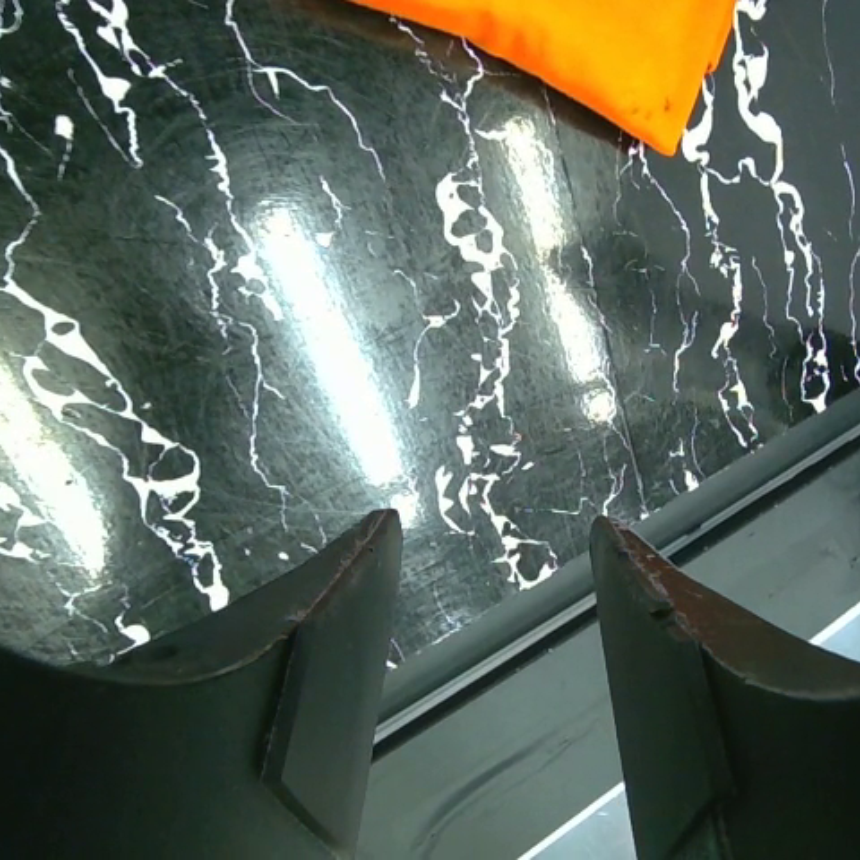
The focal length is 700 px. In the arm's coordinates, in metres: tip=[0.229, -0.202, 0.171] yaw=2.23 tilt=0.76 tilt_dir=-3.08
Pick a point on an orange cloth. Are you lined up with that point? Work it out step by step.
Orange cloth: at (631, 61)
Where the gripper would land, going straight down: (316, 391)
Error right in the picture ≈ 0.125 m
Error up in the picture ≈ 0.132 m
Picture right, in the arm's axes = (cos(yaw), sin(yaw)) = (cos(2.23), sin(2.23)) = (-0.612, 0.790)
Picture up, in the arm's axes = (-sin(yaw), cos(yaw)) = (-0.790, -0.612)
Move = error right × picture right + error up × picture up = 0.125 × (-0.612, 0.790) + 0.132 × (-0.790, -0.612) = (-0.181, 0.018) m
Target = tip + move = (0.229, -0.202) + (-0.181, 0.018) = (0.048, -0.184) m
Distance to move = √((-0.181)² + 0.018²) = 0.182 m
Lined up (within 0.02 m)? 0.182 ≥ 0.02, so no
